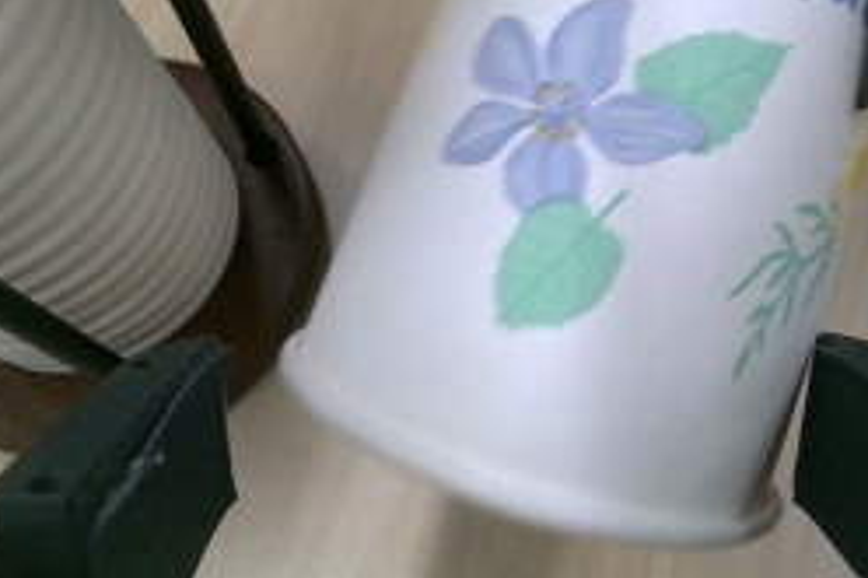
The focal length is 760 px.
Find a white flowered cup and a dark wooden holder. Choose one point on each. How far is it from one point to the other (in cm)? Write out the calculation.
White flowered cup: at (554, 341), depth ≈ 7.8 cm
Dark wooden holder: at (1, 401), depth ≈ 17.1 cm
Difference across the image ≈ 11.2 cm
Depth difference = 17.1 − 7.8 = 9.3 cm
Distance = √(difference across the image² + depth difference²) = √(11.2² + 9.3²) = 14.6 cm
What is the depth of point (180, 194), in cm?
15.4
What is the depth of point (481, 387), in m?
0.080
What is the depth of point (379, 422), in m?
0.084
